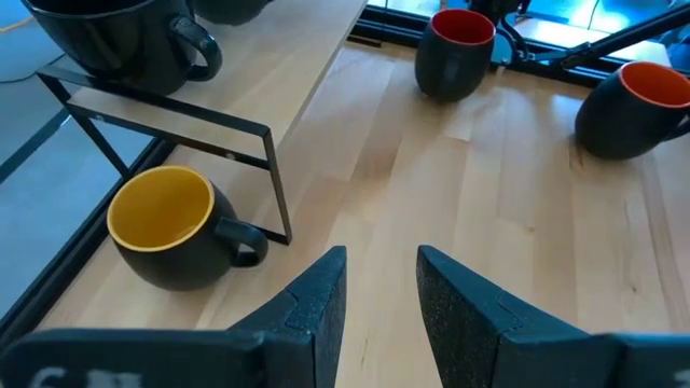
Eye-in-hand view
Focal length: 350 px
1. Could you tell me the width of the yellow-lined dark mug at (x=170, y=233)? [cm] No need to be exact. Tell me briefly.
Approximately 12 cm.
